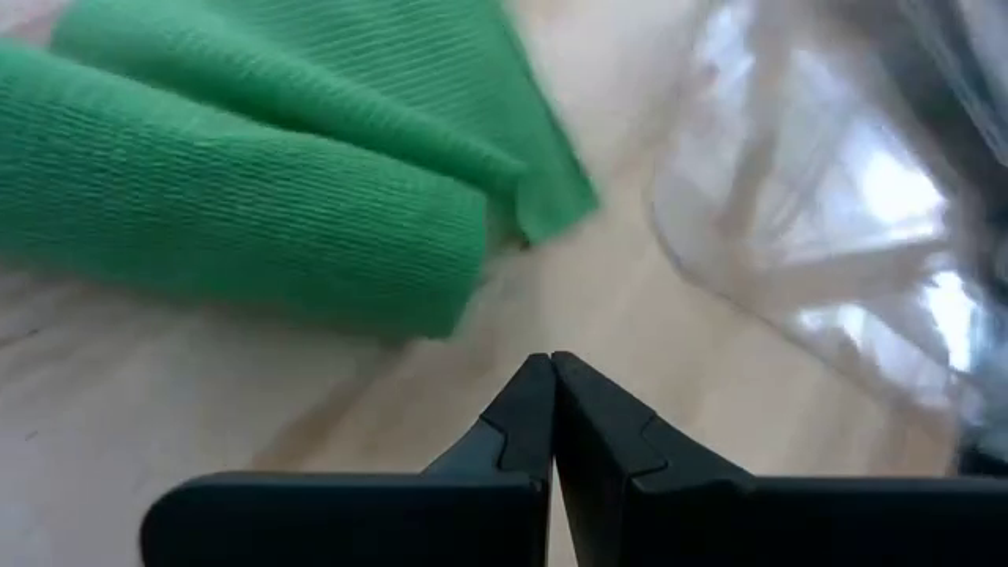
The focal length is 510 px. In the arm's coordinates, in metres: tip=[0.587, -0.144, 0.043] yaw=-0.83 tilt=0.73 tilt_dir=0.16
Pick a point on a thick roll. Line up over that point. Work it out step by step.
Thick roll: at (237, 213)
Going straight down, the gripper lands at: (480, 386)
Gap right in the picture ≈ -0.066 m
Gap up in the picture ≈ 0.035 m
Picture right, in the arm's axes = (cos(yaw), sin(yaw)) = (cos(-0.83), sin(-0.83)) = (0.675, -0.738)
Picture up, in the arm's axes = (-sin(yaw), cos(yaw)) = (0.738, 0.675)
Move = gap right * picture right + gap up * picture up = -0.066 * (0.675, -0.738) + 0.035 * (0.738, 0.675) = (-0.019, 0.072) m
Goal = tip + move = (0.587, -0.144) + (-0.019, 0.072) = (0.568, -0.072) m
Distance to move = sqrt((-0.019)^2 + 0.072^2) = 0.074 m
Lined up already (within 0.02 m)? 0.074 >= 0.02, so no
